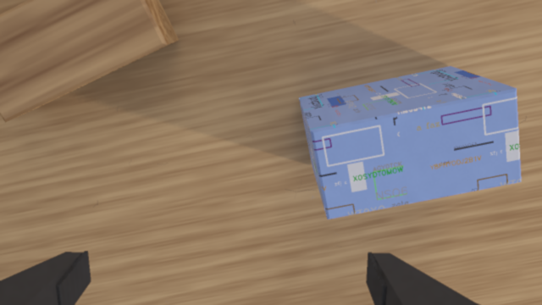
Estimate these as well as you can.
- pre-approach end effector alignment for the box at (411, 140): right: 55 millimetres; up: 21 millimetres
- fingertip centering move for the block at (72, 46): left: 62 millimetres; up: 49 millimetres
- jaw tips to the block at (72, 46) forward along the gripper's axis: 72 millimetres
- gripper-frame in-plane TCP move to the spot at pixel (528, 52): right: 119 millimetres; up: 46 millimetres
- the spot at pixel (478, 196) side-to-side offset from the jaws: right: 106 millimetres
